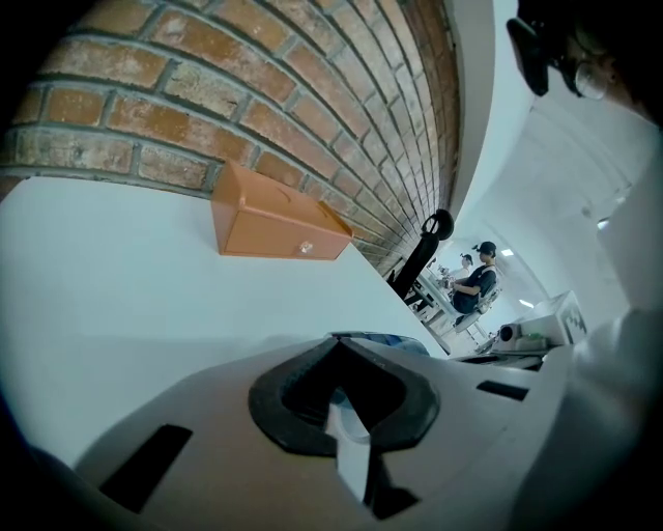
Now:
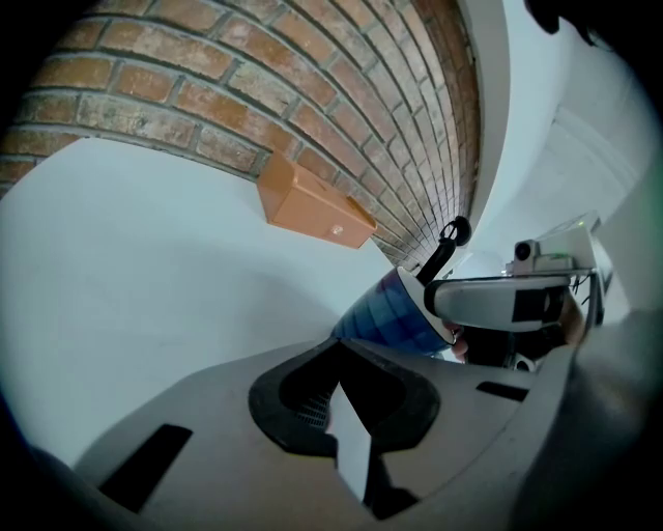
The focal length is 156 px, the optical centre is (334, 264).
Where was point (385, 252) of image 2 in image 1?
[367, 252]
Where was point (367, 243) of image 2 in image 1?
[344, 252]
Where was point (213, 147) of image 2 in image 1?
[157, 167]
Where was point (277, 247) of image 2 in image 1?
[231, 285]
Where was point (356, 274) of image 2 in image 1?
[333, 294]
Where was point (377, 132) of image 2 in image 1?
[348, 127]
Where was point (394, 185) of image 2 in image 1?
[370, 183]
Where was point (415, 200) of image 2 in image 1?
[395, 197]
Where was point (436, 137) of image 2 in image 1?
[414, 129]
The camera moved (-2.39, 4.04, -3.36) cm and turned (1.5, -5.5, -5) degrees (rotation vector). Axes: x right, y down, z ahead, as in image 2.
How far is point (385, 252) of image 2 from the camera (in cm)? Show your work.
In image 1: (367, 252)
Lens distortion: small
Without the rotation = (367, 252) rotated by (-1.5, 5.5, 5) degrees = (384, 259)
Disparity in y = 259 − 252 = 7 px, too small to triangulate
Estimated depth ≈ 87.8 cm
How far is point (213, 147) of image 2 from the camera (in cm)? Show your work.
In image 1: (157, 167)
Lens distortion: too large to triangulate
Estimated depth ≈ 18.9 cm
